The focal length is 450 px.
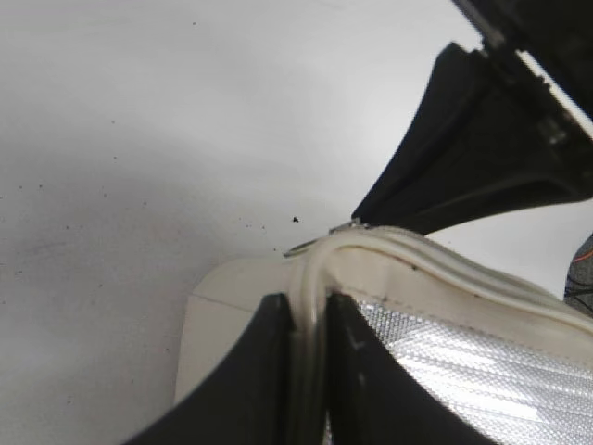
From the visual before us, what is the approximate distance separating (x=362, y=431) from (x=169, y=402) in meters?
0.194

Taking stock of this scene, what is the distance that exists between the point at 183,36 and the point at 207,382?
0.227 m

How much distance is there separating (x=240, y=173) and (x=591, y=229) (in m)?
0.267

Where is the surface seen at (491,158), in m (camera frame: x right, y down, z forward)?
(0.060, -0.015, 0.142)

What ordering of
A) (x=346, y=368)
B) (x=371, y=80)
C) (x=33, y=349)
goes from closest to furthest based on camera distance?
(x=346, y=368) < (x=33, y=349) < (x=371, y=80)

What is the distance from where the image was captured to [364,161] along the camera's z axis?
28.2 cm

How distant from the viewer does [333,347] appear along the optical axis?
0.322 feet

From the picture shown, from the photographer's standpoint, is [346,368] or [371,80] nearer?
[346,368]

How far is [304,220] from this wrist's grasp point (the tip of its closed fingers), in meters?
0.148

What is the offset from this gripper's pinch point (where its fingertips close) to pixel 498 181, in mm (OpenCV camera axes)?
(60, -43, 22)

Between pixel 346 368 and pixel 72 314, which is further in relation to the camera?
pixel 72 314

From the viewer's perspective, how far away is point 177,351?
0.773 ft

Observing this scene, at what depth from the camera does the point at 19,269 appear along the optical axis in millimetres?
221

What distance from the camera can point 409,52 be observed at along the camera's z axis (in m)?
0.303

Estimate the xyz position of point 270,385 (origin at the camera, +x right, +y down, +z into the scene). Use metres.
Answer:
(-0.005, 0.031, 0.079)

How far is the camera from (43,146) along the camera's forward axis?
23.2 cm

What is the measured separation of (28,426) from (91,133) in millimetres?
144

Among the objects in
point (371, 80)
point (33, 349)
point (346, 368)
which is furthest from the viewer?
point (371, 80)

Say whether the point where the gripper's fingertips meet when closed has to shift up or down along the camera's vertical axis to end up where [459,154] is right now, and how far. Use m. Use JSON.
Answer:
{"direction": "up", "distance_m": 0.052}

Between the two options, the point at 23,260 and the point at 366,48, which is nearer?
the point at 23,260

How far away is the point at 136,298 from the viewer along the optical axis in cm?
23.3

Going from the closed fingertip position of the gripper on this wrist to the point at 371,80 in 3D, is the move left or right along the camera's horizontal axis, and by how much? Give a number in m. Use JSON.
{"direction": "right", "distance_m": 0.045}

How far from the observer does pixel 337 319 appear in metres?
0.102

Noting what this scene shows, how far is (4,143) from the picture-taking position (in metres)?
0.227

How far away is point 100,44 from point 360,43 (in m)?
0.155

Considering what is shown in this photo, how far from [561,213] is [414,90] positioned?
0.479 ft

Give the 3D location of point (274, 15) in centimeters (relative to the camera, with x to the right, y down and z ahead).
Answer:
(-1.3, -11.7, 27.9)
